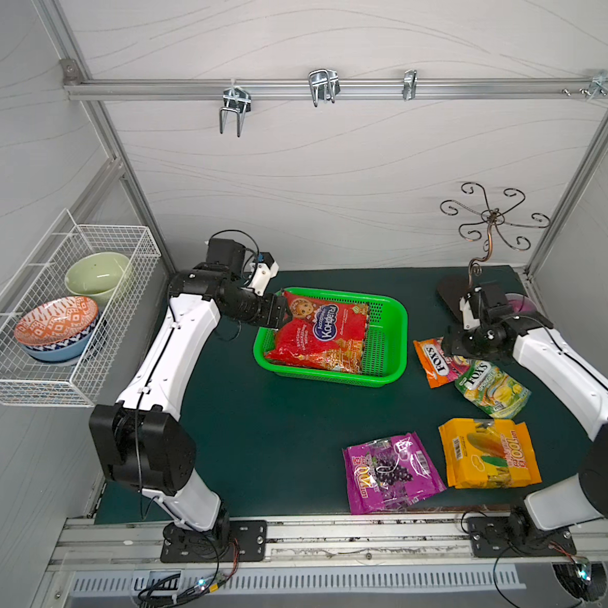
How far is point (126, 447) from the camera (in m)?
0.47
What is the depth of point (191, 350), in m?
0.52
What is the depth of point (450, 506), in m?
0.80
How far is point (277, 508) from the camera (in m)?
0.80
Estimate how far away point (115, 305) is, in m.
0.66
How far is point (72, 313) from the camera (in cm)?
66.0
